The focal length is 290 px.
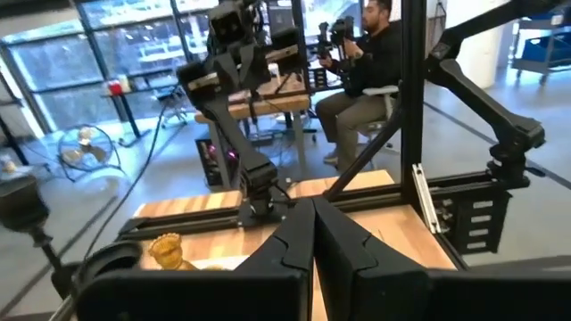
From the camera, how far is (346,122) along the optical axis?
7.137ft

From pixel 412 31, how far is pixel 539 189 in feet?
7.67

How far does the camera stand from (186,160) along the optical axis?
11.251 ft

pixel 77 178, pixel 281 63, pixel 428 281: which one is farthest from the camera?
pixel 77 178

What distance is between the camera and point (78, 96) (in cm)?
433.8

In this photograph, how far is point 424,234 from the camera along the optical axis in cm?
69.1

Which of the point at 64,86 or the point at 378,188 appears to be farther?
the point at 64,86

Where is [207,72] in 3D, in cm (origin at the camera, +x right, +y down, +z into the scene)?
(-13.4, -15.2, 48.1)

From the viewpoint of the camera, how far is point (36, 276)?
1975mm

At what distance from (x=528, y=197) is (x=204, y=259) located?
7.996ft

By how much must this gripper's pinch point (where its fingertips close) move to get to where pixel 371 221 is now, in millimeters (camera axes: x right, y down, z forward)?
(215, 136, 664)

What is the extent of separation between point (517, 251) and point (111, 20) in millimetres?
5148

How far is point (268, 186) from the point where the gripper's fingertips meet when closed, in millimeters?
651

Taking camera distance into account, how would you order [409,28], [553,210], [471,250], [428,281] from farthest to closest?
[553,210] → [471,250] → [409,28] → [428,281]

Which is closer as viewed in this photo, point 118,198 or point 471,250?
point 471,250

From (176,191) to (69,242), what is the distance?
89.5cm

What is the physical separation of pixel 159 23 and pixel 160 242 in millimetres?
4519

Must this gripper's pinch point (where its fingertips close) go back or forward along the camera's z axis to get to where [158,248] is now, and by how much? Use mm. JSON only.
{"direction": "forward", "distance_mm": 246}

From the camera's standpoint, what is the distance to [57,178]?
11.845 feet

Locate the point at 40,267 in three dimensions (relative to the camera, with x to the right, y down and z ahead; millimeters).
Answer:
(-1813, 758, 2096)

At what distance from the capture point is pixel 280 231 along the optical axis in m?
0.08

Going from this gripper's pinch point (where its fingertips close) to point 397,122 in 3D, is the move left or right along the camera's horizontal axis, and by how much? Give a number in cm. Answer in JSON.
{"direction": "right", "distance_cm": 26.4}

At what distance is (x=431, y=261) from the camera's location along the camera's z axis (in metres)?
0.61

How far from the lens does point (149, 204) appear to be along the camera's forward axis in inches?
38.31

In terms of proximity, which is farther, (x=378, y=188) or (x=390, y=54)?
(x=390, y=54)

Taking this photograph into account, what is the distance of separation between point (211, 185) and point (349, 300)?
110.46 inches

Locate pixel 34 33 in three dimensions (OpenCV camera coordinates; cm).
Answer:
(-358.4, -184.6, 404.8)
